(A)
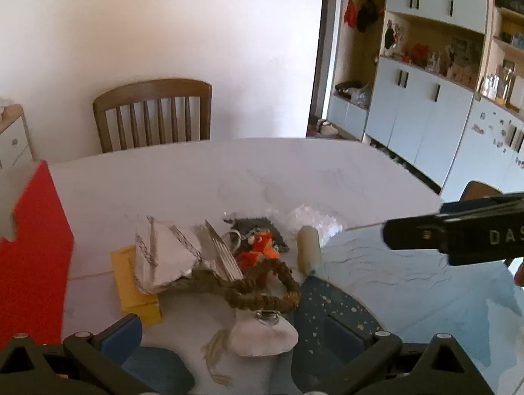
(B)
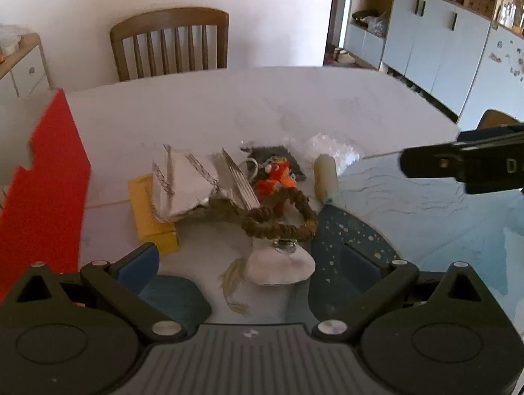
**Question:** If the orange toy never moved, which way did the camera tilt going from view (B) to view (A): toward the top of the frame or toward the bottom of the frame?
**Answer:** Toward the top of the frame

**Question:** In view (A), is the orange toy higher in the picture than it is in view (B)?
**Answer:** No

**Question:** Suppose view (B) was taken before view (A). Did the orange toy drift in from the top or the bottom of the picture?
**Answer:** The top

